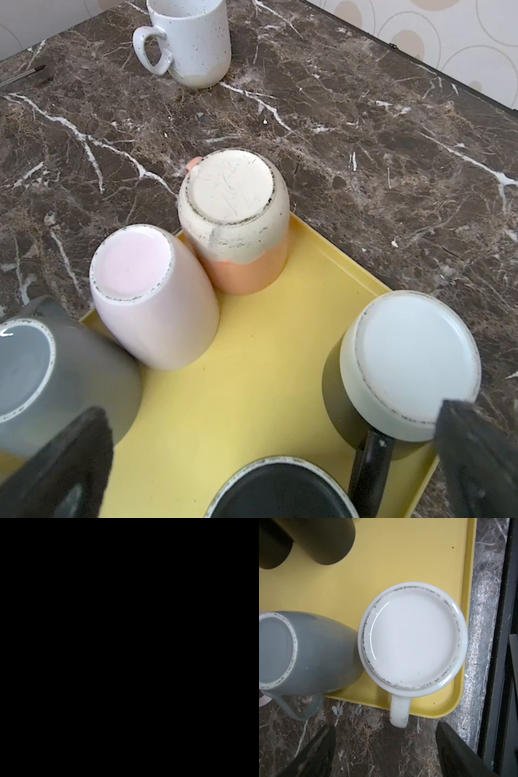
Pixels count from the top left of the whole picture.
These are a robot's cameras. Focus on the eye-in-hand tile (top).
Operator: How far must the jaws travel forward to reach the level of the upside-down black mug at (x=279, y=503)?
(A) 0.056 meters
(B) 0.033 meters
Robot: B
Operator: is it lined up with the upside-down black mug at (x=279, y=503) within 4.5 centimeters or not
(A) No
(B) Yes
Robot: A
